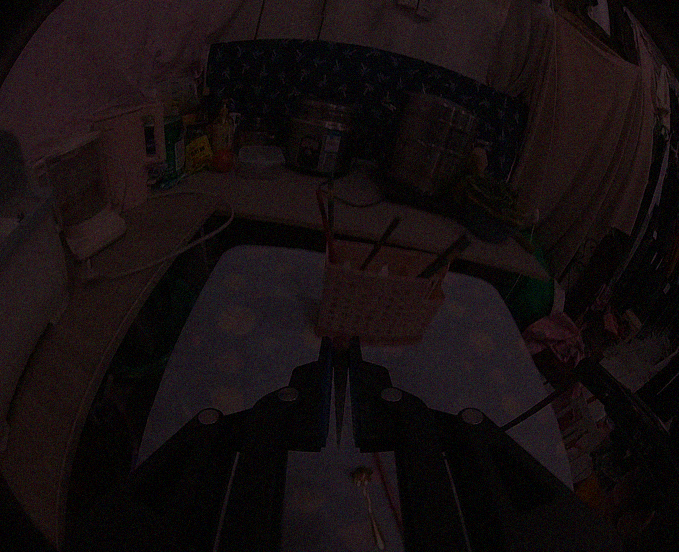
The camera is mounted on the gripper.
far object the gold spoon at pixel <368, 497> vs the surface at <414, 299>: The surface at <414, 299>
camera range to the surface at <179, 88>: 681 mm
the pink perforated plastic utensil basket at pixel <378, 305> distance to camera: 362 mm
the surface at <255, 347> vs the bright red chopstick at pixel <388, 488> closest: The bright red chopstick at pixel <388, 488>
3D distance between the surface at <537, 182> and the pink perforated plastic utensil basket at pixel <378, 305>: 1080 mm
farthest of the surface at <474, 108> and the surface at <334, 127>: The surface at <474, 108>
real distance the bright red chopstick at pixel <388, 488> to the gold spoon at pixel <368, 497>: 28 mm
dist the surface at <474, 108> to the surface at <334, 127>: 678 mm
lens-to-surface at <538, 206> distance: 979 mm
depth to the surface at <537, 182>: 874 mm
